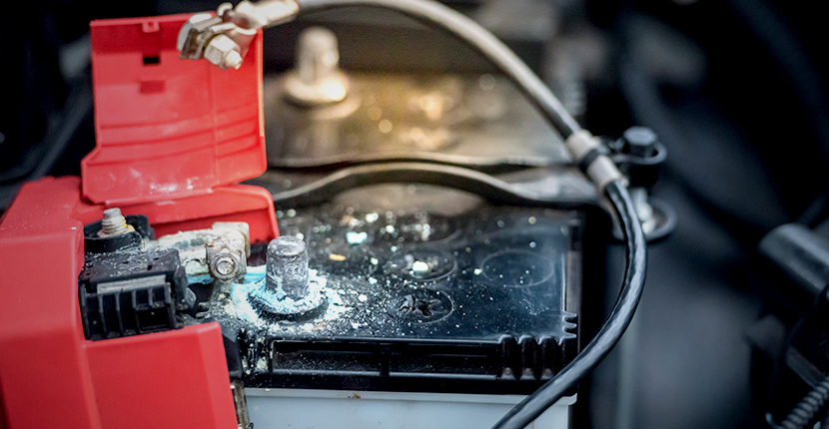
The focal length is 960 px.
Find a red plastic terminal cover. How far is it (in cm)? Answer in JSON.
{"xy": [168, 117], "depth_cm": 40.7}
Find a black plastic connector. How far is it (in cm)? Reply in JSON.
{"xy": [132, 293], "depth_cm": 33.5}
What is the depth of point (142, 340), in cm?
33.6
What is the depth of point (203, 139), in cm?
40.7
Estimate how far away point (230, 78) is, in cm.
40.5
